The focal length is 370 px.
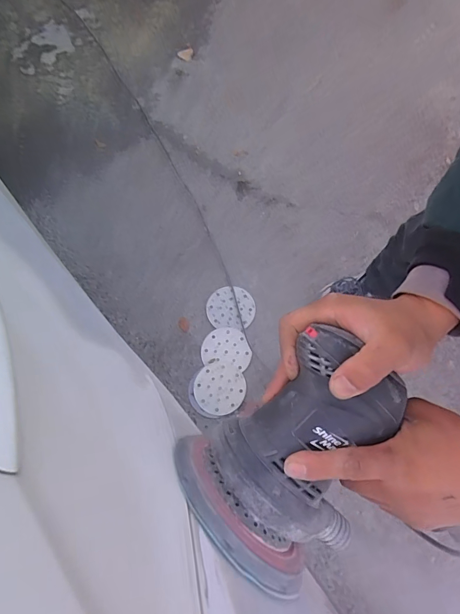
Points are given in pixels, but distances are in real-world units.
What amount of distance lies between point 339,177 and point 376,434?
1178 millimetres

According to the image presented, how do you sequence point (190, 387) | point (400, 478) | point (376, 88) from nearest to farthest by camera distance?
point (400, 478), point (190, 387), point (376, 88)

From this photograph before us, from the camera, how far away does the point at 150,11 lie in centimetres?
156.3

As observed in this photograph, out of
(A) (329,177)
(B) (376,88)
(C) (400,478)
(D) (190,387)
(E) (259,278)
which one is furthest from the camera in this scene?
(B) (376,88)

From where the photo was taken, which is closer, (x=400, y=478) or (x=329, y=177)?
(x=400, y=478)

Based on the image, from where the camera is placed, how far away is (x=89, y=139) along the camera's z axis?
1.301m

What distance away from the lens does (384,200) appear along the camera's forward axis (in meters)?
1.247

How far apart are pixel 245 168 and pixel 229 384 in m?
0.727

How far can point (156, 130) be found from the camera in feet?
4.344

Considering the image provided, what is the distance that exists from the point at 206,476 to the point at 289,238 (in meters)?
1.007

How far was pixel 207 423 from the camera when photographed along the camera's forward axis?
1009 mm

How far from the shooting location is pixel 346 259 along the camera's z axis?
3.856 ft

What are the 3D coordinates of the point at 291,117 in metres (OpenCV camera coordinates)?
(0.232, -0.717, 1.410)

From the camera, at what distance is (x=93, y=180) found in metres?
1.287

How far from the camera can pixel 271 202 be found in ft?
4.056

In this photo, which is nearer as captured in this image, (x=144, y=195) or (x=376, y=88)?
(x=144, y=195)

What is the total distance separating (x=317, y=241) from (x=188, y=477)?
3.403 ft

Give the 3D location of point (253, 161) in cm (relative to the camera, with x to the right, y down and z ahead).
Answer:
(8.0, -50.2, 128.5)

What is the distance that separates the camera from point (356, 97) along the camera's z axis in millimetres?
1429

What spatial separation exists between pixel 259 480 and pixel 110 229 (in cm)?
109.9

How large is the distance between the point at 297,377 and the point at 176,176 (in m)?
1.106

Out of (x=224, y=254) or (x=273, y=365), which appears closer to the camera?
(x=273, y=365)

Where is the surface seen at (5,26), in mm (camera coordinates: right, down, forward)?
(-916, -1141, 1524)
